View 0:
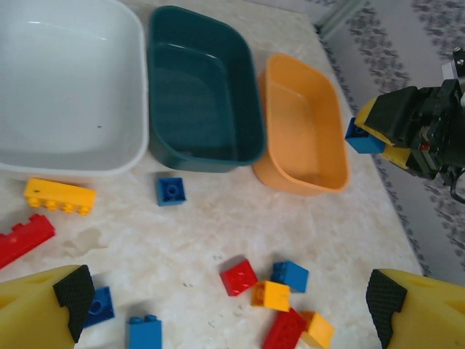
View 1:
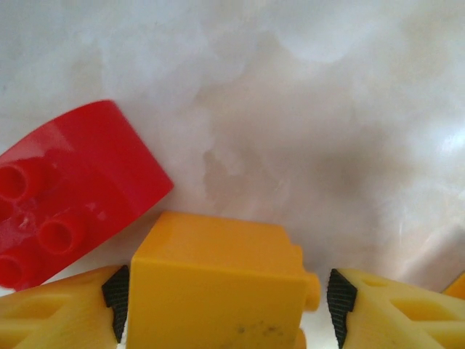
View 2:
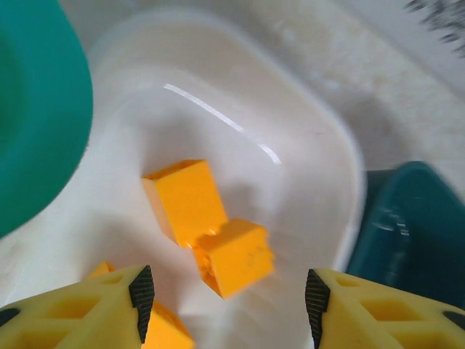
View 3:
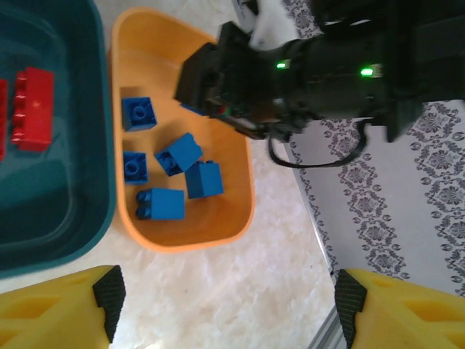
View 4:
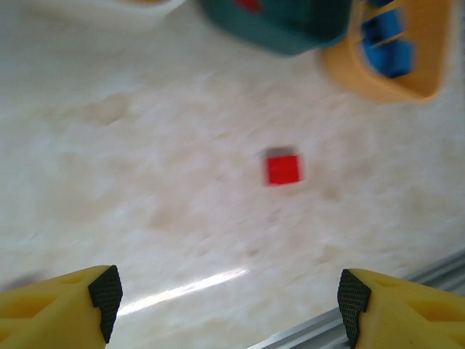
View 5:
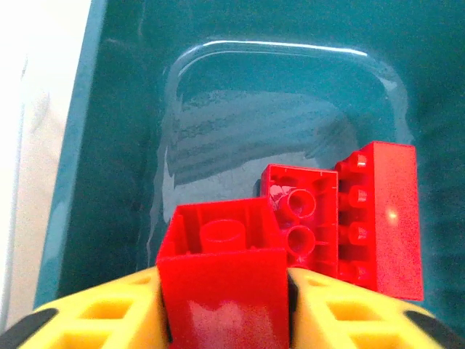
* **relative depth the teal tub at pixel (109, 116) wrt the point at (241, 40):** -5.7 cm
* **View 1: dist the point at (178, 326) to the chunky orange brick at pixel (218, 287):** 1.3 cm
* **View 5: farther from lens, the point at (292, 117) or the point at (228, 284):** The point at (292, 117)
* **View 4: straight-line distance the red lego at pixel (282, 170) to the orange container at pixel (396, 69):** 21.9 cm
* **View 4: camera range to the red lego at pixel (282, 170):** 32.0 cm
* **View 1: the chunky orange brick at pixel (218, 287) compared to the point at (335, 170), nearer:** The chunky orange brick at pixel (218, 287)
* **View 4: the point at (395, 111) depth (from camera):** 42.2 cm
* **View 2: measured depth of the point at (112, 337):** 6.5 cm
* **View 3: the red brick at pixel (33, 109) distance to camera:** 23.0 cm
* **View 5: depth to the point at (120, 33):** 10.6 cm
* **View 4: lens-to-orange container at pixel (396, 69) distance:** 37.7 cm
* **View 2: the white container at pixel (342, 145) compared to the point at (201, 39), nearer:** The point at (201, 39)
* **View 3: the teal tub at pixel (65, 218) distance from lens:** 25.9 cm
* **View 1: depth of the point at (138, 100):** 8.3 cm
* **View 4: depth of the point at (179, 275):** 29.1 cm
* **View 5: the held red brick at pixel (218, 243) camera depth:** 7.9 cm
